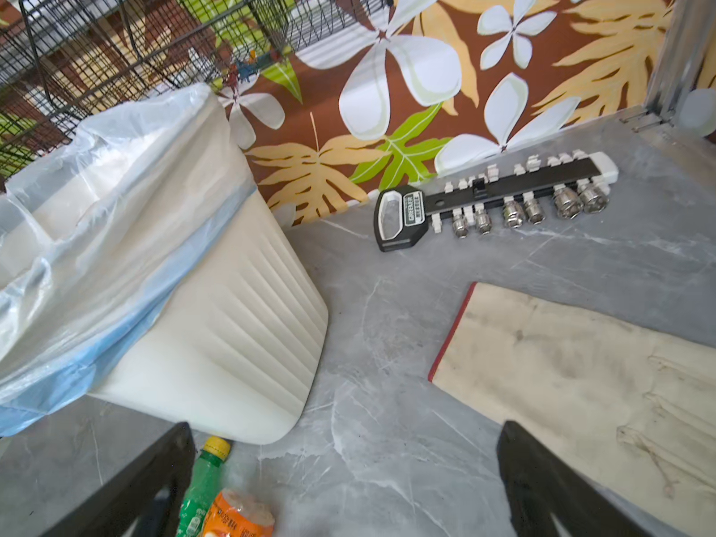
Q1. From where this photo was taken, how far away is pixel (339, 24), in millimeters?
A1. ~396 mm.

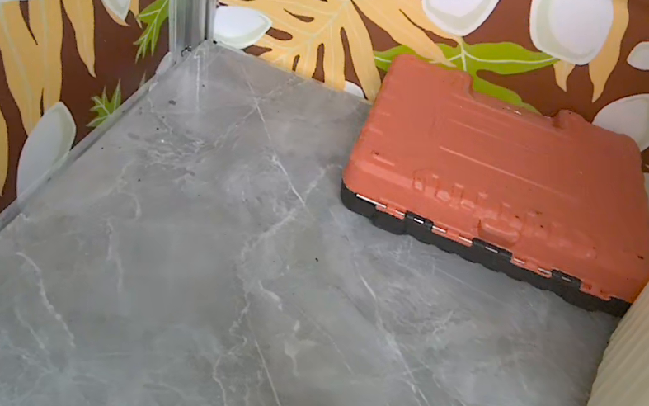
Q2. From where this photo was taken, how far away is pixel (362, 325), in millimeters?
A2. ~418 mm.

